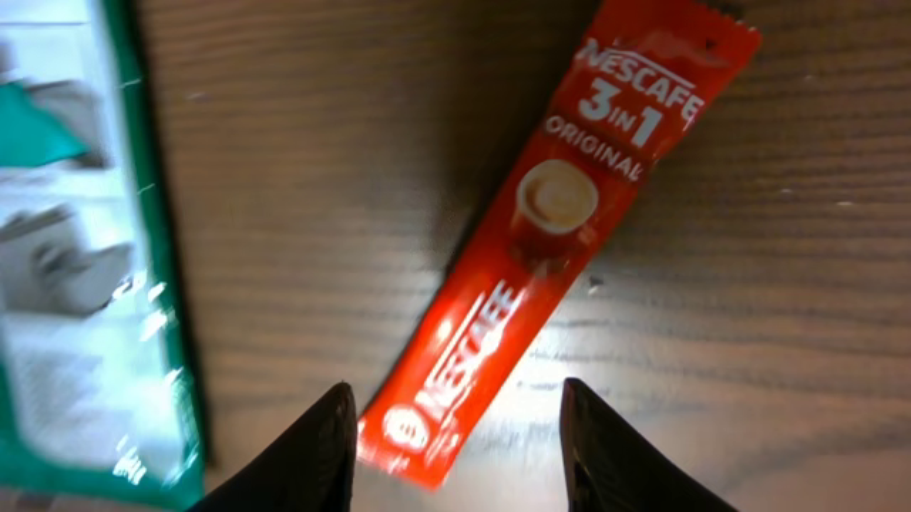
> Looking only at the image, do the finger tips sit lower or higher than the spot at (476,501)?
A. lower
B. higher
B
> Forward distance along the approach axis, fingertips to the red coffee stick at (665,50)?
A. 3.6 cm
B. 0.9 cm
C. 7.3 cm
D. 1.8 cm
A
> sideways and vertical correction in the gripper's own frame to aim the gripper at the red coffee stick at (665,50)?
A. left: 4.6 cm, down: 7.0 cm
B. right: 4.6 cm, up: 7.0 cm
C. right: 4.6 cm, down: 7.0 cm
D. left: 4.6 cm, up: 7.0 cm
B
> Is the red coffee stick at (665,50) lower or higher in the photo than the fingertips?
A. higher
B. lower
A
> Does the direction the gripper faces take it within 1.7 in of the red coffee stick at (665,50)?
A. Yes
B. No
B
